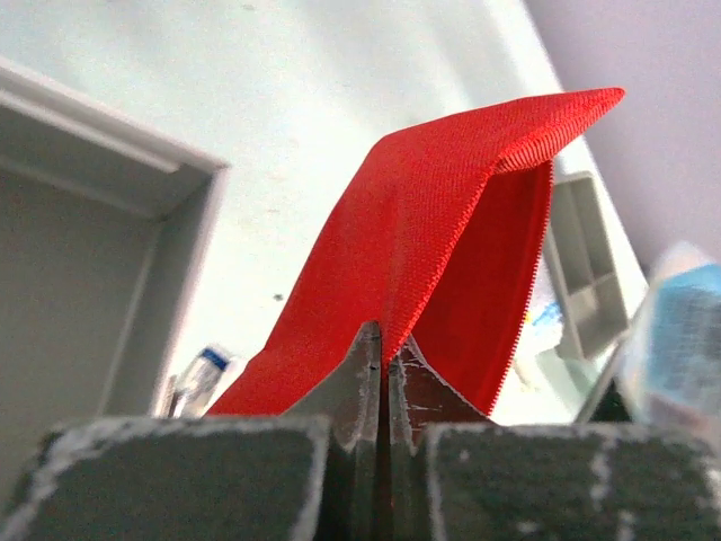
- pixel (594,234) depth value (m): 0.653
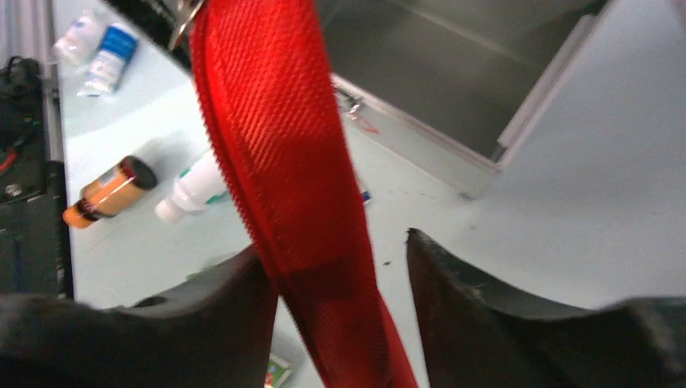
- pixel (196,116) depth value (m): 0.418
